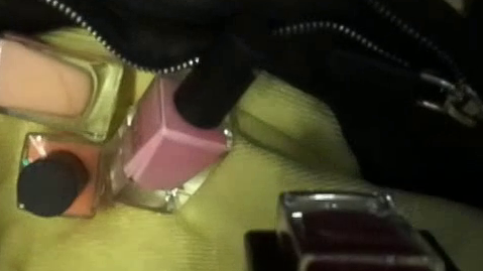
Q1. In photo terms, if a rope tied to the nail polish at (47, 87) is pulled rightwards, does the nail polish move away from the centre or toward the centre?
A1. toward the centre

Q2. With y growing downward, would a filter keeping objects whose y is greater than the y of the black cap at (56, 174) keep the nail polish?
A2. no

Q3. Suppose the nail polish gets bumped rightward in the photo. Does that move it toward the centre?
A3. yes

Q4. Would cropping away the left half of the photo leave the black cap at (56, 174) in it?
A4. no

